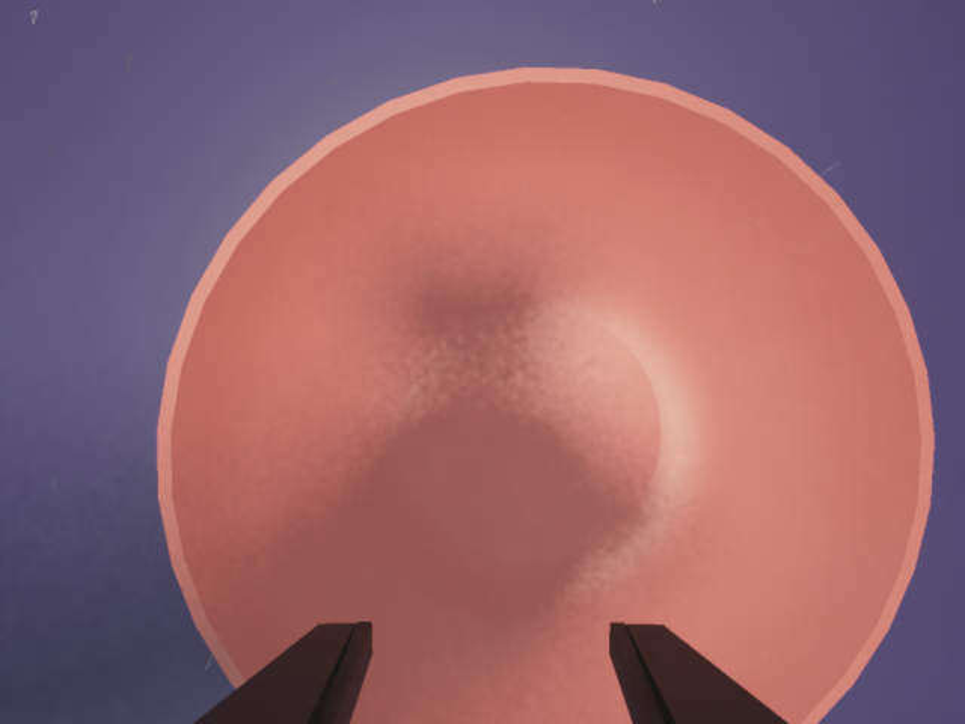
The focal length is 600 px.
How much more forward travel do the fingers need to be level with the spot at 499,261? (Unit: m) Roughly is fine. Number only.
0.08

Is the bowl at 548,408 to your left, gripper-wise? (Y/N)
N

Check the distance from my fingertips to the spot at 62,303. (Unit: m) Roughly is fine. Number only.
0.16

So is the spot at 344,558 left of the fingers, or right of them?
left

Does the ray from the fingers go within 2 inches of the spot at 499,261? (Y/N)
N

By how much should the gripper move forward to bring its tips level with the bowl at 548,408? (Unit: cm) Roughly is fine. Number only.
8

